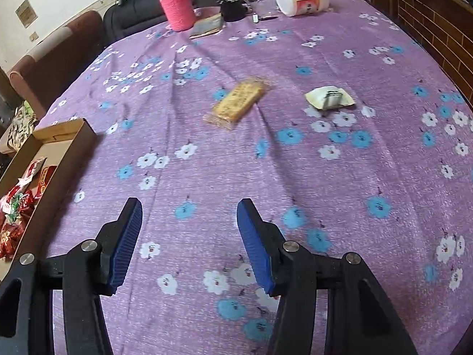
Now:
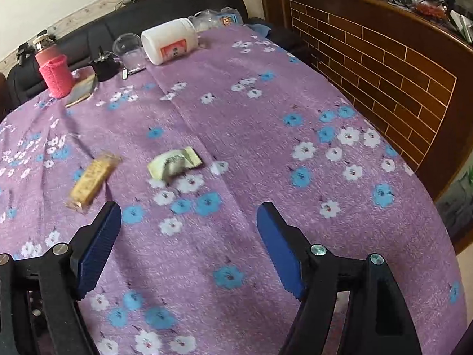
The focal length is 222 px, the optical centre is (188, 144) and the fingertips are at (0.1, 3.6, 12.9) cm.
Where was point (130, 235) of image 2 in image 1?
[288, 155]
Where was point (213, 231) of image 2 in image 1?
[367, 163]
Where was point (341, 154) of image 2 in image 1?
[454, 131]
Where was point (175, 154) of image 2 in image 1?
[334, 89]
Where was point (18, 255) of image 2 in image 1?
[131, 166]
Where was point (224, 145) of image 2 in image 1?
[369, 95]
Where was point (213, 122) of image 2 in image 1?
[358, 74]
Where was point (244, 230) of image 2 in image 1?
[391, 168]
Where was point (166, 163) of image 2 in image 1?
[327, 95]
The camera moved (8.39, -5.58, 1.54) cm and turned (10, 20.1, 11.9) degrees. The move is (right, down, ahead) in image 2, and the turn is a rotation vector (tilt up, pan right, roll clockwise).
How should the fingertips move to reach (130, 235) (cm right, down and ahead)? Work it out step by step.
Same point in image 1: (288, 155)
Lens distortion: too large to triangulate
Depth by eye: about 20.0 cm
Right of the camera: about -5.7 cm
Down from the camera: about 8.9 cm
Offset = (right, down, depth) - fingertips = (-5.7, 8.9, 20.0) - (0.1, 3.6, 12.9) = (-5.8, 5.3, 7.1) cm
Between the fingers? no
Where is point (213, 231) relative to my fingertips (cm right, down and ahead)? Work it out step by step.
Same point in image 1: (367, 163)
Lens distortion: too large to triangulate
Depth by eye: about 18.4 cm
Right of the camera: about 2.2 cm
Down from the camera: about 7.6 cm
Offset = (right, down, depth) - fingertips = (2.2, 7.6, 18.4) - (0.1, 3.6, 12.9) = (2.1, 4.0, 5.5) cm
Between the fingers? no
